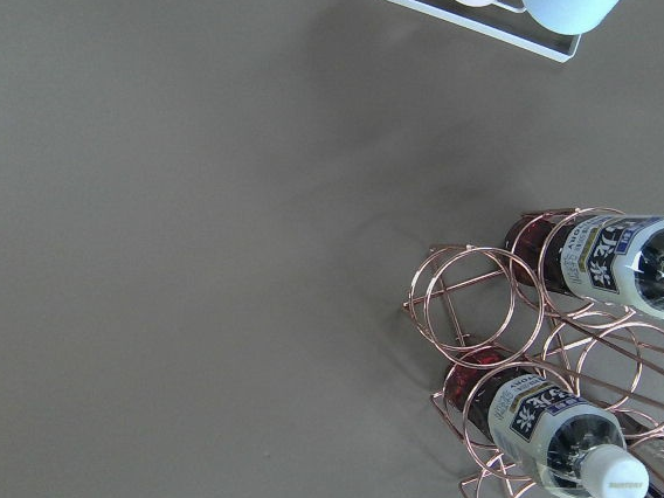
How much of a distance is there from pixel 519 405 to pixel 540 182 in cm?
22.2

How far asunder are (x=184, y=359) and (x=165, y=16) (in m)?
0.297

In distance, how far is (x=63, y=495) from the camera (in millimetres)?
479

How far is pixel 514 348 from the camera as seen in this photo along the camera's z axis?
49.9 centimetres

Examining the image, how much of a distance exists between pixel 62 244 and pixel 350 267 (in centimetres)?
24.9

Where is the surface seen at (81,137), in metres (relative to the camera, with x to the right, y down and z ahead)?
(-0.214, -0.095, 0.472)

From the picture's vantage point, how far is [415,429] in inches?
19.53

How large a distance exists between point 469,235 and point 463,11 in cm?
19.9

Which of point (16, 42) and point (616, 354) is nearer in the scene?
point (16, 42)

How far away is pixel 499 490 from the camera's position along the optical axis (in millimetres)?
502

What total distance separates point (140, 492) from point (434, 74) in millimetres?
455

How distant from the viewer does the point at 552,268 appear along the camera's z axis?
0.408 metres

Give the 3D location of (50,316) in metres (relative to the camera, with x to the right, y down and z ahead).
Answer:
(-0.243, 0.058, 0.474)

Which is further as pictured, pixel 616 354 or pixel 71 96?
pixel 616 354

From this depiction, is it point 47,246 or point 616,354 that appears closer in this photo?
point 47,246

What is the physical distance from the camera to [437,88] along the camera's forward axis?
0.487 m

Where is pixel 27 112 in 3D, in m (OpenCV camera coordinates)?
(-0.258, -0.115, 0.469)

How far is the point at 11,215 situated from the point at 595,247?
46.3 centimetres

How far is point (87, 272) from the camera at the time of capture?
0.475m

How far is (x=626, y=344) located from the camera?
1.659 feet

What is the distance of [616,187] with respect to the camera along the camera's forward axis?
0.499 m
